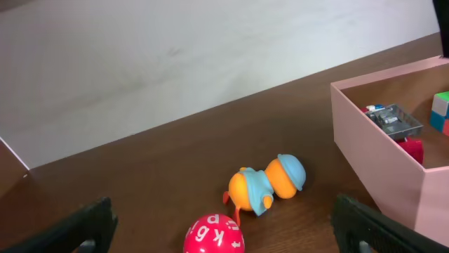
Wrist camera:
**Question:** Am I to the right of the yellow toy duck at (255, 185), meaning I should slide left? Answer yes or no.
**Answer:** No

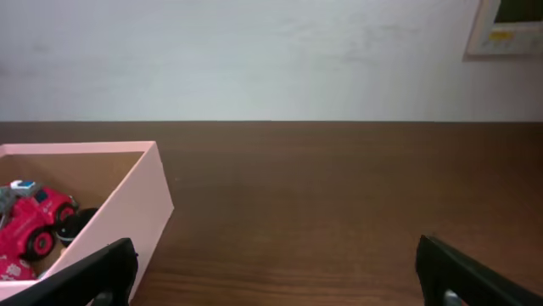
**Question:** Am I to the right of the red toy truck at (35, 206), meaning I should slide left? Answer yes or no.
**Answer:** Yes

